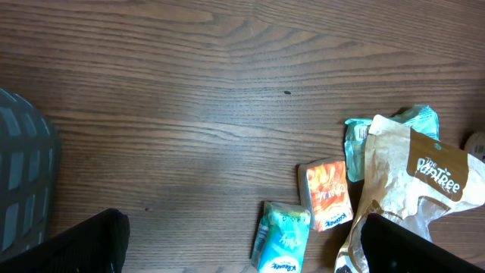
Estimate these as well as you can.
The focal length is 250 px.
Input: Which of the teal packet near (283, 228) or the smaller nut packet near (322, 181) survives longer if the picture is cropped downward from its top?
Output: the teal packet
Input: To slip past the smaller nut packet near (322, 181) without contact, should the gripper travel along the left or right part of the frame?
Output: left
Input: To slide the smaller nut packet near (322, 181) away from the centre of the photo, which side of it should I push, left or right?
Output: left
